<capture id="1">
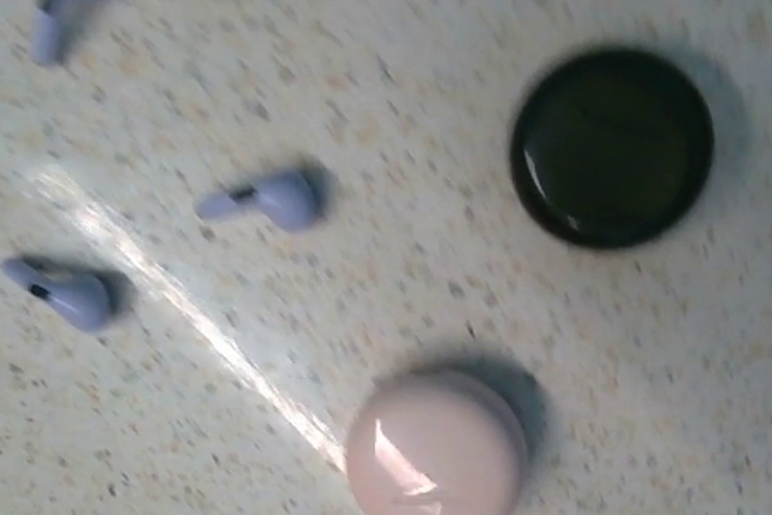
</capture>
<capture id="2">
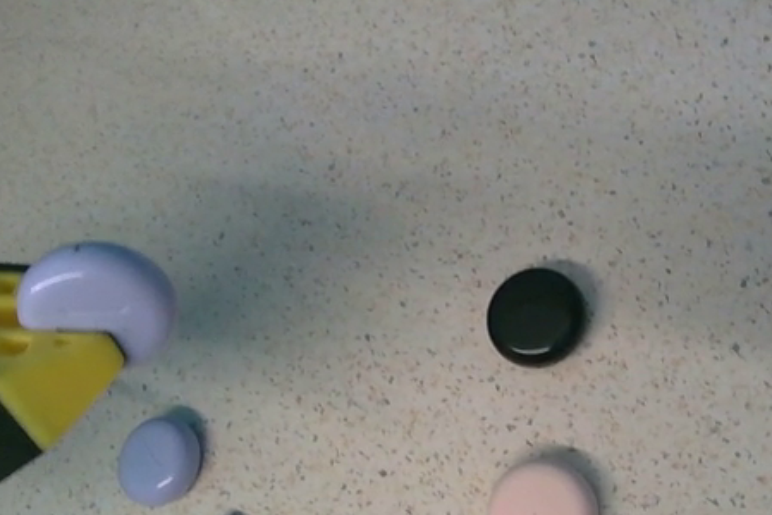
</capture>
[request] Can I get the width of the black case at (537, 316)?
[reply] I'd put it at 0.048 meters.
